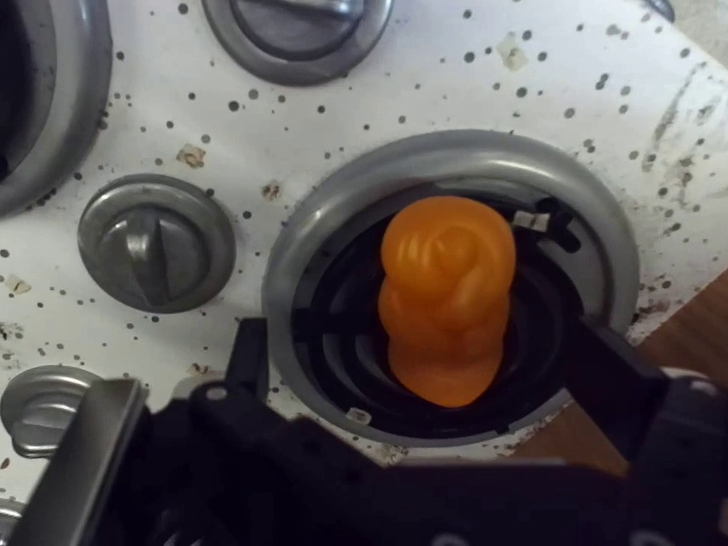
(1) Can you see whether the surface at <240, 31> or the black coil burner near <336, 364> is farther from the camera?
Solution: The black coil burner near <336, 364>.
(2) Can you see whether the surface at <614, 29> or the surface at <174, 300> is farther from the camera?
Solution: The surface at <174, 300>.
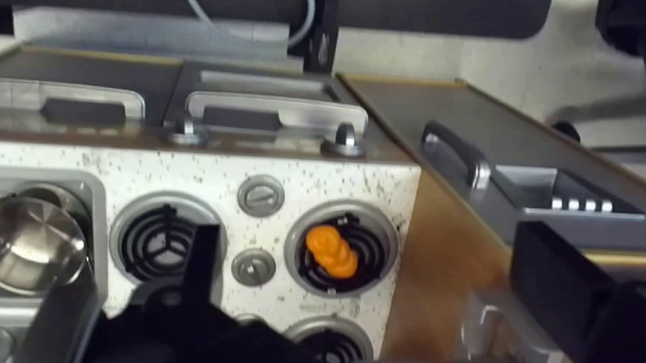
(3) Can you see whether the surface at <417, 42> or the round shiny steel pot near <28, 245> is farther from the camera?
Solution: The surface at <417, 42>.
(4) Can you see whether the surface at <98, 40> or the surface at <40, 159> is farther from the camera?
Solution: The surface at <98, 40>.
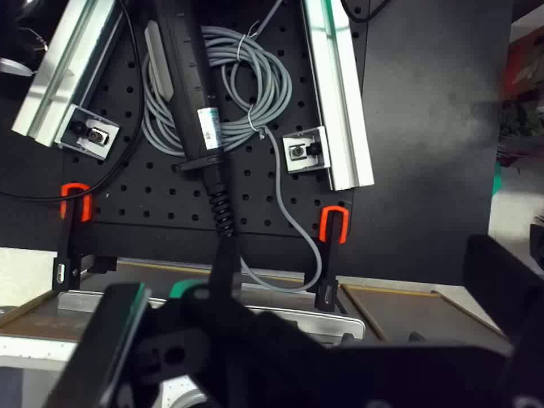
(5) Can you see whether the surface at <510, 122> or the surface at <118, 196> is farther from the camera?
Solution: The surface at <510, 122>.
